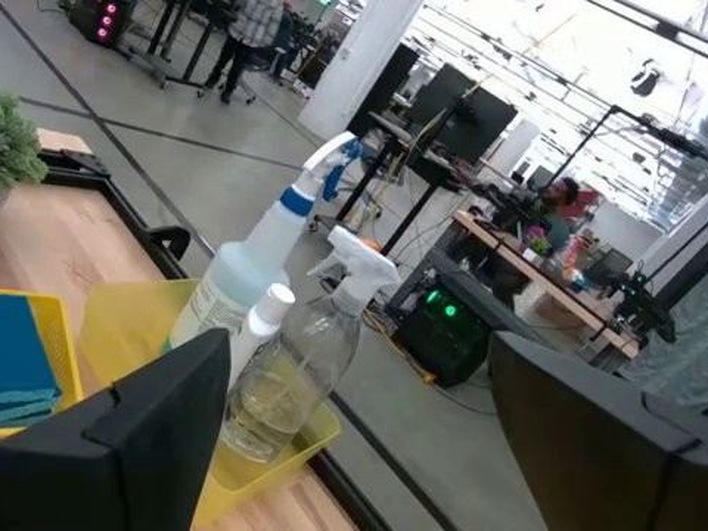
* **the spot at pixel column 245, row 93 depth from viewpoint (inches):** 225.7
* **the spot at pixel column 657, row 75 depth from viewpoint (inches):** 174.5
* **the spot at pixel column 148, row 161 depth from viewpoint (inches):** 124.1
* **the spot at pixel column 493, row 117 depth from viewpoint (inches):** 119.7
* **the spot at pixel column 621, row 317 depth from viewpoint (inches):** 119.5
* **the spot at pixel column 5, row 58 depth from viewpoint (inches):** 123.2
